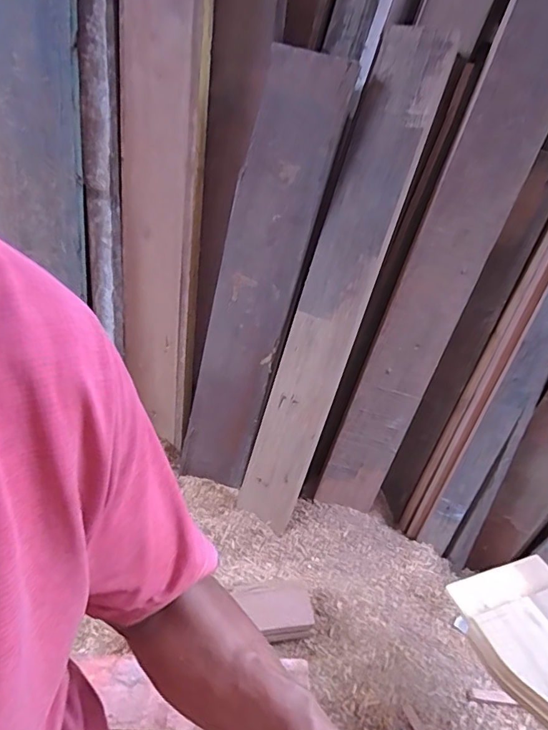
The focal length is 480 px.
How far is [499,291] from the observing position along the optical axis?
2.384 ft

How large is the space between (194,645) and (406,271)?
0.561 m

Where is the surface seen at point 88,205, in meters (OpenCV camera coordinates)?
(-0.316, -0.271, 0.826)

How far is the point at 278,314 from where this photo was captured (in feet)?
2.599

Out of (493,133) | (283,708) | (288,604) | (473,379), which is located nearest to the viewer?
(283,708)

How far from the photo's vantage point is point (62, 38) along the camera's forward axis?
72.6cm

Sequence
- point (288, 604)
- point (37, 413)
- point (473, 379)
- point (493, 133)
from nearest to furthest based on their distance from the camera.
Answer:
point (37, 413), point (493, 133), point (288, 604), point (473, 379)

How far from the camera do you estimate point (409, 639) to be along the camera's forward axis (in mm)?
717

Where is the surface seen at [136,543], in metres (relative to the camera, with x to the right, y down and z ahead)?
(-0.089, 0.115, 0.304)

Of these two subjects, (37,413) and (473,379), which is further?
(473,379)

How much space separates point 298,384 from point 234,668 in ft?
1.637

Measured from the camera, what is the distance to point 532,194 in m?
0.672

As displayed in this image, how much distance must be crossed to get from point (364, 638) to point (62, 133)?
3.040 ft

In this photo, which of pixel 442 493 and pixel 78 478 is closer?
pixel 78 478

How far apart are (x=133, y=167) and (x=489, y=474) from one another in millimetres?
782

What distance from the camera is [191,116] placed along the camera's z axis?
73.9cm

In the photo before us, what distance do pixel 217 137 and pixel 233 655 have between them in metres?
0.726

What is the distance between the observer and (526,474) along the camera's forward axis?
0.796m

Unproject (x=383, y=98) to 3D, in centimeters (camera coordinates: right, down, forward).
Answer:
(14.5, -35.1, 63.7)

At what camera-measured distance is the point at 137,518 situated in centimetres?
30.0

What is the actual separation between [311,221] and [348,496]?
1.610 ft

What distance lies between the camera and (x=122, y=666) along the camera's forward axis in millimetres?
566

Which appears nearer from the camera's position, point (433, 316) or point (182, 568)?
point (182, 568)
